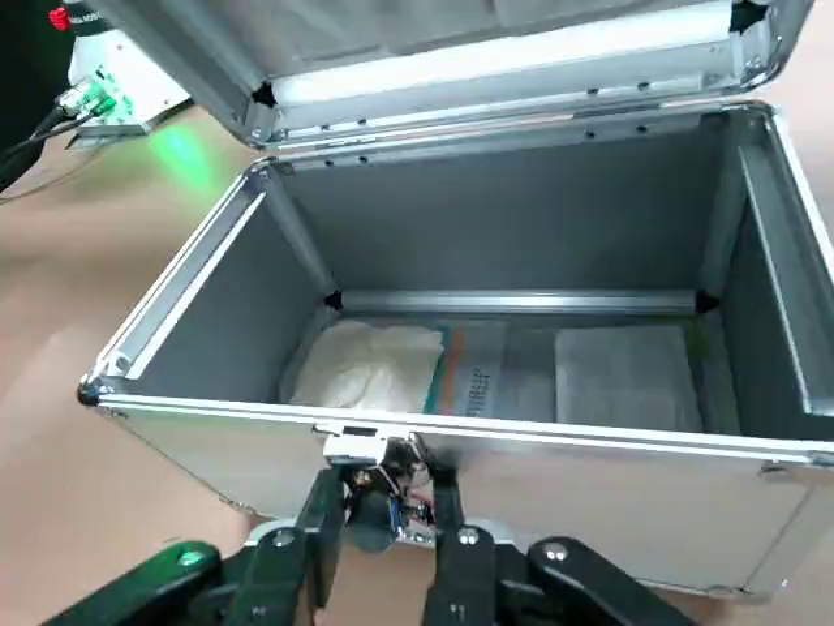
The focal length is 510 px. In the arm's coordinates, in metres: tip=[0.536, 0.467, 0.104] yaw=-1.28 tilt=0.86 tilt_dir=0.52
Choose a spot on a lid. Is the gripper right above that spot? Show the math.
Lid: pixel (284, 71)
Where the gripper would land: (391, 492)
Offset right in the image ≈ -0.051 m
Offset up in the image ≈ 0.214 m
Image right, in the arm's axes = (cos(yaw), sin(yaw)) = (cos(-1.28), sin(-1.28)) = (0.287, -0.958)
Image up, in the arm's axes = (-sin(yaw), cos(yaw)) = (0.958, 0.287)
Move = offset right × image right + offset up × image up = -0.051 × (0.287, -0.958) + 0.214 × (0.958, 0.287) = (0.190, 0.110) m
New position = tip + move = (0.536, 0.467) + (0.190, 0.110) = (0.726, 0.577) m
Distance to move = √(0.190² + 0.110²) = 0.220 m
Lined up (within 0.02 m)? 0.220 ≥ 0.02, so no
